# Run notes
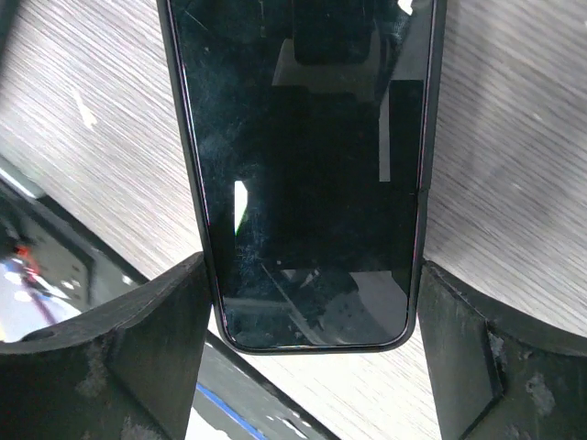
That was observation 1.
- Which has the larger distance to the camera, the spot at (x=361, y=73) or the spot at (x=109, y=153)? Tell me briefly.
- Farther: the spot at (x=109, y=153)
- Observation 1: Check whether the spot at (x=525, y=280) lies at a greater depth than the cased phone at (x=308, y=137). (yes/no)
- Yes.
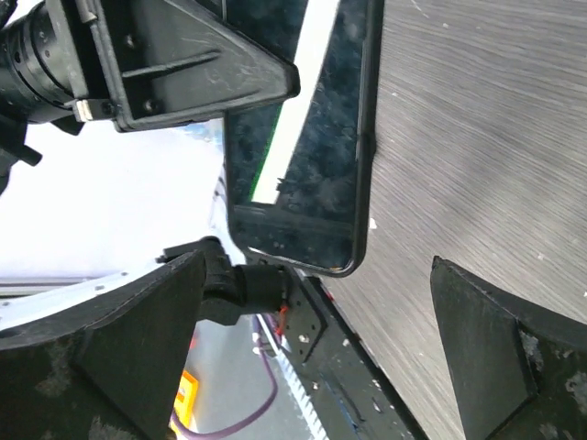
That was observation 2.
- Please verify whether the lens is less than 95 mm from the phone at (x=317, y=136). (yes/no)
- No.
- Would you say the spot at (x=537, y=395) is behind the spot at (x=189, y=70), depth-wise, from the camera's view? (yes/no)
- No.
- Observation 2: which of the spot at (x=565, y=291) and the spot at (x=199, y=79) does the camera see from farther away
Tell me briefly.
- The spot at (x=565, y=291).
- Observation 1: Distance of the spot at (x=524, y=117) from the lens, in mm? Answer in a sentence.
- The camera is 116 mm from the spot at (x=524, y=117).
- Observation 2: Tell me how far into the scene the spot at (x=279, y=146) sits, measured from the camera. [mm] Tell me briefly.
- Estimated at 182 mm.
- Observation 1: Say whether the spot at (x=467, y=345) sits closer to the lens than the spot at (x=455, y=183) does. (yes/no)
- Yes.
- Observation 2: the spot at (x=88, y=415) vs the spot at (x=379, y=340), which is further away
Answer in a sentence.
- The spot at (x=379, y=340) is farther.
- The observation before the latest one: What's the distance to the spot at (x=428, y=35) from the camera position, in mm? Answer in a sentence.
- The camera is 102 mm from the spot at (x=428, y=35).
